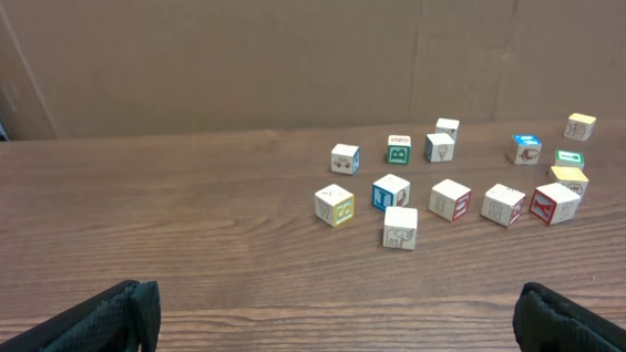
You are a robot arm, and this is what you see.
Which object, the spot at 284,247 or the spot at 505,309, has more distance to the camera?
Answer:
spot at 284,247
Locate a brown cardboard wall with one point. Not visible? Then just say "absent".
Answer:
301,41
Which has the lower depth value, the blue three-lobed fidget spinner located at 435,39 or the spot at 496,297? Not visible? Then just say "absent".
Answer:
absent
At what distance from the camera does the spot at 82,45 appear (centimetres)? Just the number.
Answer:
59.6
